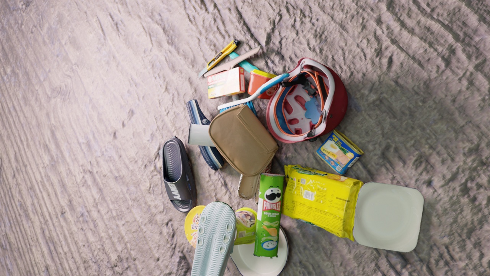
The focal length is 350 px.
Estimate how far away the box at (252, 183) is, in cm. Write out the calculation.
Opposite edges: (271, 161), (255, 201)
Physical span across the view ≈ 13.3 cm
Span in pixels = √((271 − 255)² + (201 − 161)²) = 43 px
Depth = focal length × physical span / span in pixels = 350 × 13.3 / 43 = 108.3 cm
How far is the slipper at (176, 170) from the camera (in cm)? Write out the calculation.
Opposite edges: (169, 139), (187, 212)
Physical span across the view ≈ 26.2 cm
Span in pixels = √((187 − 169)² + (212 − 139)²) = 75 px
Depth = focal length × physical span / span in pixels = 350 × 26.2 / 75 = 122.3 cm
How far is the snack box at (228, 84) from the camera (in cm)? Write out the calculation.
Opposite edges: (207, 86), (244, 79)
Physical span across the view ≈ 12.2 cm
Span in pixels = √((244 − 207)² + (86 − 79)²) = 38 px
Depth = focal length × physical span / span in pixels = 350 × 12.2 / 38 = 112.4 cm
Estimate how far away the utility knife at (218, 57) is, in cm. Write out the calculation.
Opposite edges: (198, 76), (238, 40)
Physical span across the view ≈ 18.9 cm
Span in pixels = √((238 − 198)² + (76 − 40)²) = 54 px
Depth = focal length × physical span / span in pixels = 350 × 18.9 / 54 = 122.5 cm
